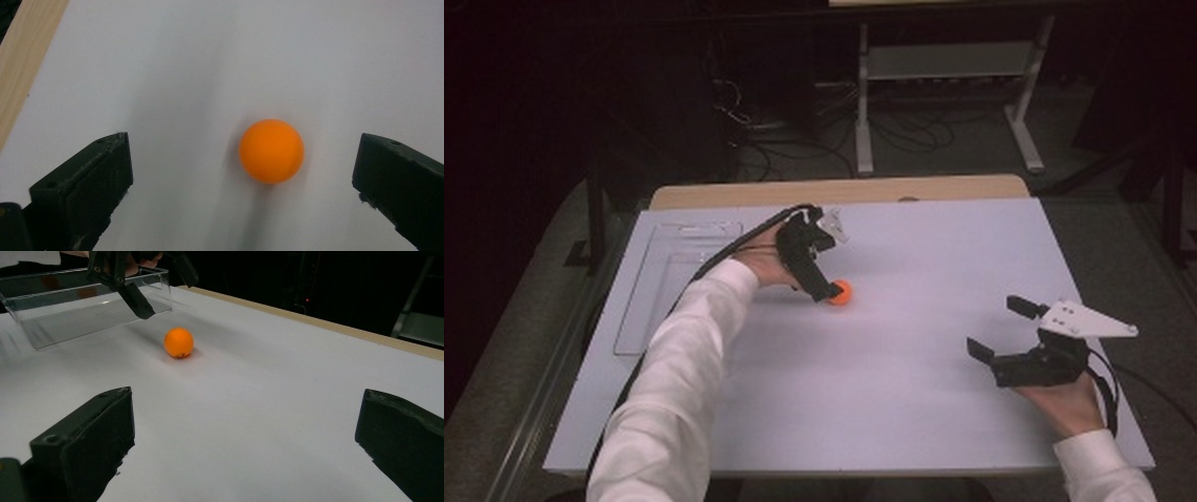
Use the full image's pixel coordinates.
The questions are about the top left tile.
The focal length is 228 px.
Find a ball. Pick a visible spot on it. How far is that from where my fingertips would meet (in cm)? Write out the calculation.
Where the fingertips would meet: at (241, 140), depth ≈ 11.4 cm
Ball: at (271, 151), depth ≈ 13.1 cm
Ahead = object depth − fingertip depth = 13.1 − 11.4 = 1.7 cm
Right of the fingertips ≈ 1.9 cm
Down from the fingertips ≈ 0.8 cm
Straight-line distance = √(ahead² + right² + down²) = √(1.7² + 1.9² + 0.8²) = 2.7 cm
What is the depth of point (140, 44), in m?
0.212
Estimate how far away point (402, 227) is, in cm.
6.9
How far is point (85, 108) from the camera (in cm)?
20.9
